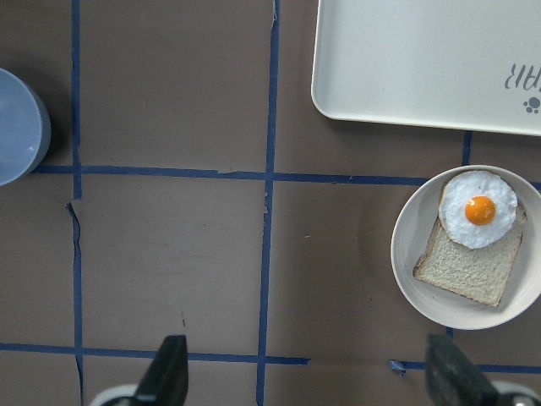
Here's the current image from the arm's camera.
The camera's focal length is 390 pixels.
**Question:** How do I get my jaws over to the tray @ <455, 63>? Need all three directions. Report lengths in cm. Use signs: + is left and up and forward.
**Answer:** [-20.4, 19.0, 33.5]

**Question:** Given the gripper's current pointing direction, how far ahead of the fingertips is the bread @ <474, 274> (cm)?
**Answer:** 31.2

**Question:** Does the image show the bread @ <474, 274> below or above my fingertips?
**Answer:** above

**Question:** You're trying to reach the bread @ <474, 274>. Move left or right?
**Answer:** right

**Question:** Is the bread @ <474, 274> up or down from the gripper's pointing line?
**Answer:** down

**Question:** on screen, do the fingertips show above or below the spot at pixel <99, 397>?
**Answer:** above

